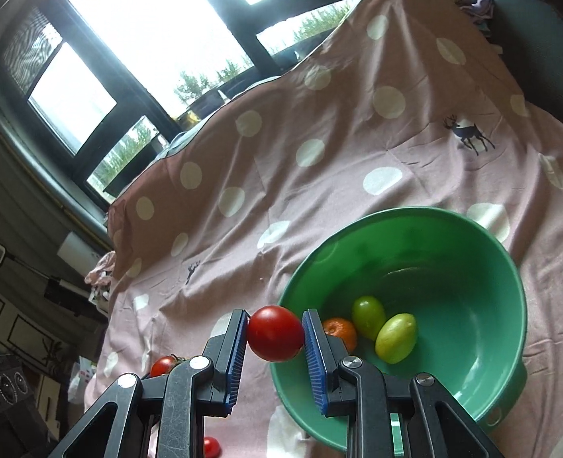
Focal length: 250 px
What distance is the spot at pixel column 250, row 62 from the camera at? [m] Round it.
1.04 metres
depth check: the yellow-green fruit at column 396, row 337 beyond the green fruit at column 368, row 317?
nope
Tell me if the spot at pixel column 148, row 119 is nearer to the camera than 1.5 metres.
yep
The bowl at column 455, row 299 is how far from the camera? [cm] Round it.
19 centimetres
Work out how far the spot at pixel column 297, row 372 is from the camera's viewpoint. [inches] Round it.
7 inches
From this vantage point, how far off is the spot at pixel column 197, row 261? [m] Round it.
0.51 metres
